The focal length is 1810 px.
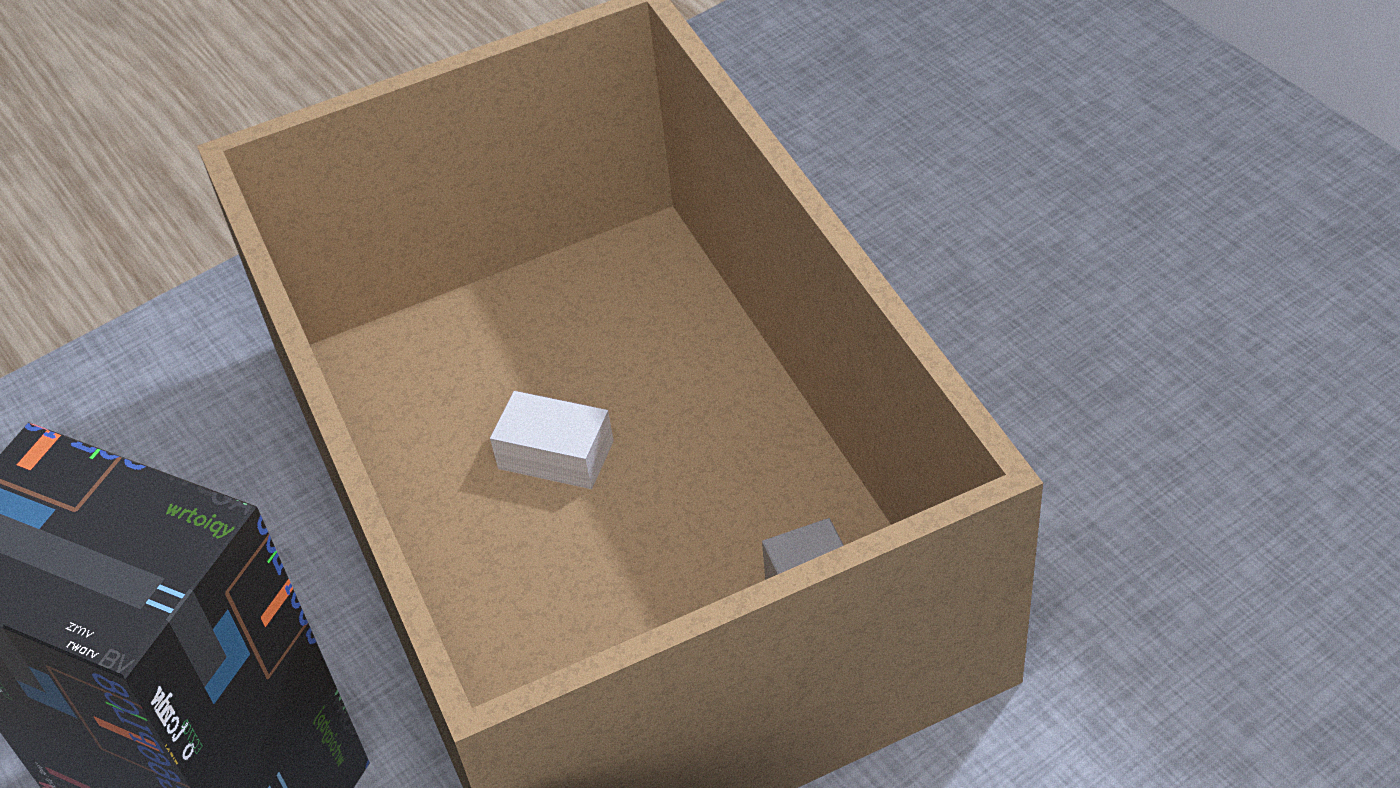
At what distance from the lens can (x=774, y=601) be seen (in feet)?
1.82

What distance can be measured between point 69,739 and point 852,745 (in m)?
0.26

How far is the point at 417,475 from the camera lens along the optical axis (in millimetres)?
749

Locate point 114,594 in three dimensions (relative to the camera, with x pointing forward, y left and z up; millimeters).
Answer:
(529, 171, -58)

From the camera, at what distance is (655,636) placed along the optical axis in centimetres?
54.9

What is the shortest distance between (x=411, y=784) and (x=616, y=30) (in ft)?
1.04

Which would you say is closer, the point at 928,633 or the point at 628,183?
the point at 928,633

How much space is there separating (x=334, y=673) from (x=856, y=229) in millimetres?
308

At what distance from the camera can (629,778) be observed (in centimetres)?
59.0

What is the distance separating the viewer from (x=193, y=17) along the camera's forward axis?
2032 millimetres

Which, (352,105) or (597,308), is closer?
(352,105)

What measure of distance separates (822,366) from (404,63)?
4.359ft

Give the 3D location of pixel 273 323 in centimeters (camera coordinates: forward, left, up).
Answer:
(65.1, 15.3, 2.5)

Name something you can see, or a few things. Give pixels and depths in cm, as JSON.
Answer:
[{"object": "block", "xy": [552, 439], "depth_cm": 73.0}]

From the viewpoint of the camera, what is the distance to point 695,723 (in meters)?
0.58

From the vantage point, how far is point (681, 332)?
2.589 feet

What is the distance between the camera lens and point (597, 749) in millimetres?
569

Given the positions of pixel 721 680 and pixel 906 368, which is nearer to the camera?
pixel 721 680
